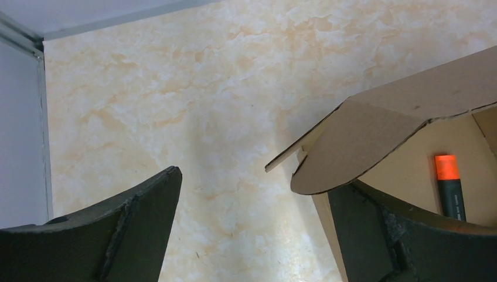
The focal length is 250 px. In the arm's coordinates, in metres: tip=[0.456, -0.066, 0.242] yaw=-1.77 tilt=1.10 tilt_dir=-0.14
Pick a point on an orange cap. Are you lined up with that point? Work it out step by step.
Orange cap: at (446, 163)
Where the gripper would land, going straight down: (269, 189)
Gap right in the picture ≈ 0.236 m
Gap up in the picture ≈ 0.032 m
Picture right, in the arm's axes = (cos(yaw), sin(yaw)) = (cos(-1.77), sin(-1.77)) = (-0.198, -0.980)
Picture up, in the arm's axes = (-sin(yaw), cos(yaw)) = (0.980, -0.198)
Move = gap right · picture right + gap up · picture up = 0.236 · (-0.198, -0.980) + 0.032 · (0.980, -0.198) = (-0.015, -0.238) m
Target = tip + move = (0.456, -0.066) + (-0.015, -0.238) = (0.441, -0.304) m
Length of the move = √((-0.015)² + (-0.238)²) = 0.238 m
Lined up (within 0.02 m)? 0.238 ≥ 0.02, so no
